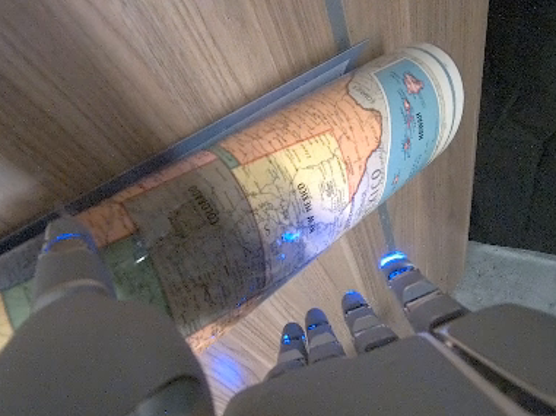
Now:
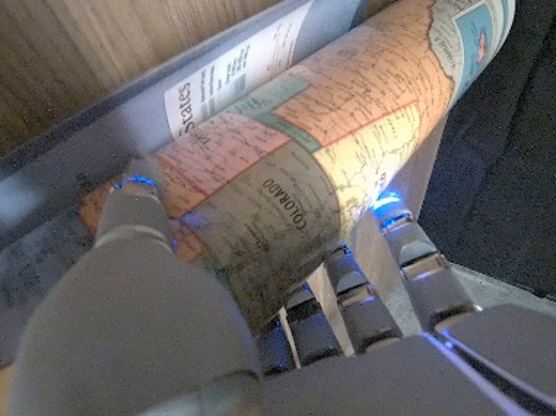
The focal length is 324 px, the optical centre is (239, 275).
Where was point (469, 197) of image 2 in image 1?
[529, 178]
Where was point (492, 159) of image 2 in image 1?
[547, 134]
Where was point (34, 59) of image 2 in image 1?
[79, 154]
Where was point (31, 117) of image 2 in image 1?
[80, 192]
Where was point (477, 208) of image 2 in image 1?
[542, 187]
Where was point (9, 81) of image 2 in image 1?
[65, 171]
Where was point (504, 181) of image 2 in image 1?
out of view
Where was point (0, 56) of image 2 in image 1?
[58, 158]
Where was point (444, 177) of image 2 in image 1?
[495, 162]
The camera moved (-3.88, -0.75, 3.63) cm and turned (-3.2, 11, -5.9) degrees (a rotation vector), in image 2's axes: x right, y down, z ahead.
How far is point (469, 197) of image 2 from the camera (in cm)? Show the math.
In image 1: (529, 178)
Lens distortion: small, but non-square pixels can throw off triangulation
Depth ≈ 74.9 cm
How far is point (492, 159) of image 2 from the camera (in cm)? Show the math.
In image 1: (547, 134)
Lens distortion: small, but non-square pixels can throw off triangulation
Depth ≈ 65.0 cm
